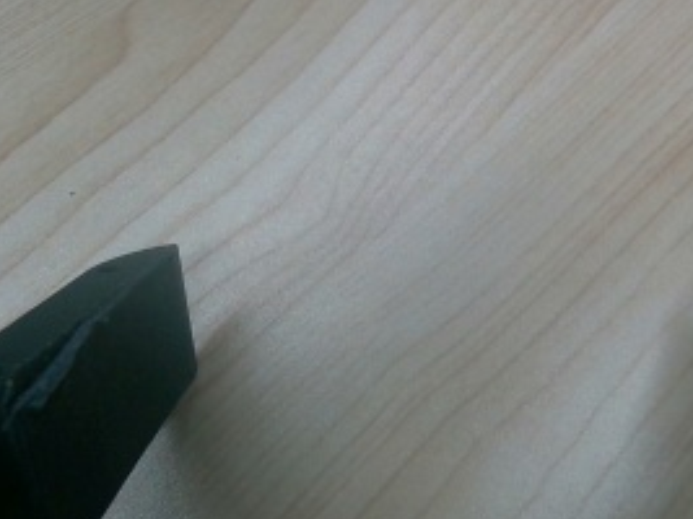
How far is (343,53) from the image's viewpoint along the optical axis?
0.536 feet

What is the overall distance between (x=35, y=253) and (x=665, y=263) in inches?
6.26

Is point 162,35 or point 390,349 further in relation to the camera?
point 162,35

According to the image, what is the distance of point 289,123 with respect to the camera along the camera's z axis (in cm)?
15.7

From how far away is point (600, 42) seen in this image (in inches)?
6.23

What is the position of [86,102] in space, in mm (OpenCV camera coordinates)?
(-70, -43, 165)

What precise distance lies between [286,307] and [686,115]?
0.122 meters

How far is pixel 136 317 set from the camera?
80 mm

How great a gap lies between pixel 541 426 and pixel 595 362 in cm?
2.1

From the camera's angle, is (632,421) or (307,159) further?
(307,159)

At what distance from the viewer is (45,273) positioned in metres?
0.149

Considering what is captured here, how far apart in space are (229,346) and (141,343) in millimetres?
57

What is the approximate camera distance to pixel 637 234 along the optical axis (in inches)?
5.43

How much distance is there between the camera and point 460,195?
14.6 cm

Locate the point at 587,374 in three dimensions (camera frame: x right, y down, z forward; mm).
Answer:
(57, 28, 128)

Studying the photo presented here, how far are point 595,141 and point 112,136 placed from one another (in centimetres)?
13.1

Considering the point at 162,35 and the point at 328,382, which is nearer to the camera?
the point at 328,382

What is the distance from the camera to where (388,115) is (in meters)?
0.155

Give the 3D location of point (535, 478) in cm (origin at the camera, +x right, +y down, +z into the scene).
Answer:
(4.2, 4.9, 12.1)

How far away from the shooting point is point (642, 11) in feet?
0.528
